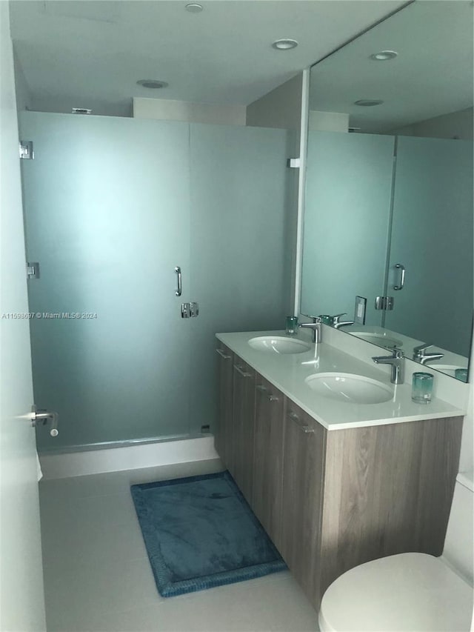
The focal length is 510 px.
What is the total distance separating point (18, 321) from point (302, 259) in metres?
2.09

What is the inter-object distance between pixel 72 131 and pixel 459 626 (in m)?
2.83

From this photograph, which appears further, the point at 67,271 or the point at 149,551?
the point at 67,271

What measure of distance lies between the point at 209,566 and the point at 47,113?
246 cm

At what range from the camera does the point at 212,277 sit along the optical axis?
10.6 ft

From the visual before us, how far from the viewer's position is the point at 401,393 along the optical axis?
2029mm

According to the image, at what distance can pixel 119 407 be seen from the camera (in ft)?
10.5

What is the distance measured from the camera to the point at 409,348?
214cm

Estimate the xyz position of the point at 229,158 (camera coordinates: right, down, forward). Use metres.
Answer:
(-0.04, -0.97, 3.16)

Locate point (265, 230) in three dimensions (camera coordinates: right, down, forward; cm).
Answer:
(18, -55, 328)

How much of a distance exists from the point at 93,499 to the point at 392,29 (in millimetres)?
2740

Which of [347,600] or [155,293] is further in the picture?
[155,293]

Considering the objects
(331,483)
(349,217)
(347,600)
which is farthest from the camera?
(349,217)

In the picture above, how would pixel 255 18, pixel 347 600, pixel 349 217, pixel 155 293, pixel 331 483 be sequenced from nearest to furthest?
1. pixel 347 600
2. pixel 331 483
3. pixel 255 18
4. pixel 349 217
5. pixel 155 293

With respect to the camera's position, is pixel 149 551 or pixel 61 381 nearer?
pixel 149 551

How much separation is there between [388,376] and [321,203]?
1.16 m

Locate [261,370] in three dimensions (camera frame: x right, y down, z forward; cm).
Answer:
(11, 25, 233)

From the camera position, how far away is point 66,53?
266 cm

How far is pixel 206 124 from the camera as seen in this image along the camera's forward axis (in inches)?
121

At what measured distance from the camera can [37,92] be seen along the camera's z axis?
3514 millimetres

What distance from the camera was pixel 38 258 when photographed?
9.63 feet

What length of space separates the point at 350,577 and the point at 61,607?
4.05 feet

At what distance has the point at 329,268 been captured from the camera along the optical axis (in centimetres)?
288
